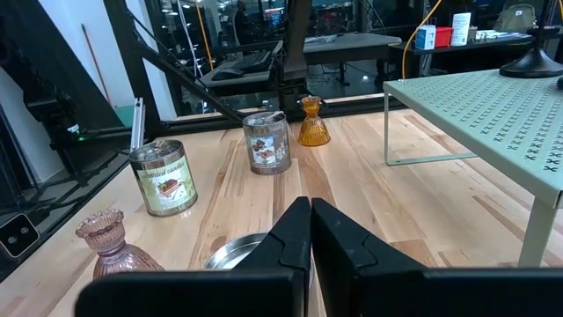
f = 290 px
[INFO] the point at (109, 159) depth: 70.9cm.
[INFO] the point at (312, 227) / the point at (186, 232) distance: 32.9cm.
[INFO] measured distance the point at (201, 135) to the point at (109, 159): 23.3cm.
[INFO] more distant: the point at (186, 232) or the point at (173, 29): The point at (173, 29).
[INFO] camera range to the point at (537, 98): 29.3cm.
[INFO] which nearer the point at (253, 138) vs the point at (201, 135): The point at (253, 138).
